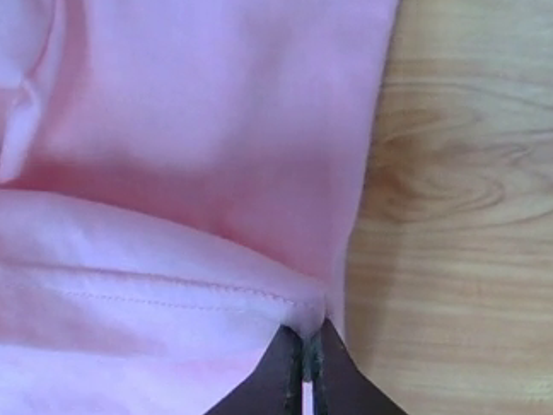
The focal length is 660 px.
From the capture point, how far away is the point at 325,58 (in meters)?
0.165

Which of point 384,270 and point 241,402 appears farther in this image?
point 384,270

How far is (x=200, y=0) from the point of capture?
162mm

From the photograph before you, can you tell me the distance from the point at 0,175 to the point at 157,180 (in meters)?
0.041

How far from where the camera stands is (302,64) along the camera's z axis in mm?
166

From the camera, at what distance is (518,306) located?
19.6 cm

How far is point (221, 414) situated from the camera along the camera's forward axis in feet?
0.295

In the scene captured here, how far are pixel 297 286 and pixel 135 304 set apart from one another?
0.141 feet

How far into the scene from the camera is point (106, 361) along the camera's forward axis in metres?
0.186

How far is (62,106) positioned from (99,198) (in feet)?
0.087

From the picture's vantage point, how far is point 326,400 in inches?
3.70

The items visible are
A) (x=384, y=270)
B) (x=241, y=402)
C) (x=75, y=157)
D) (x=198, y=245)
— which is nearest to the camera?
(x=241, y=402)

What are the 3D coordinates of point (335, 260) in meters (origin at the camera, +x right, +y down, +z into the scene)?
(0.017, 0.015, 0.186)

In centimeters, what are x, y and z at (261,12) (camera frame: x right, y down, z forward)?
(-0.3, -4.7, 16.2)

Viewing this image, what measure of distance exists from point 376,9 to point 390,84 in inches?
0.85

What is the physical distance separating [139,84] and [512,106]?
0.096m

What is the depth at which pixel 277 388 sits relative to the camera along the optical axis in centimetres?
9.9

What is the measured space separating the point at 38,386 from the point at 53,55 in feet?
0.331

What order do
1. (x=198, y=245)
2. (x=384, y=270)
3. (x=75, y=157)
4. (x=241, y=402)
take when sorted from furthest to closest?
1. (x=384, y=270)
2. (x=75, y=157)
3. (x=198, y=245)
4. (x=241, y=402)

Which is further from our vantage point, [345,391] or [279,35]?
[279,35]

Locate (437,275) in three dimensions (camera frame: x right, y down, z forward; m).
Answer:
(0.049, 0.021, 0.197)

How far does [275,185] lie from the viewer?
0.179m

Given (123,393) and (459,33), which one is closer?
(459,33)
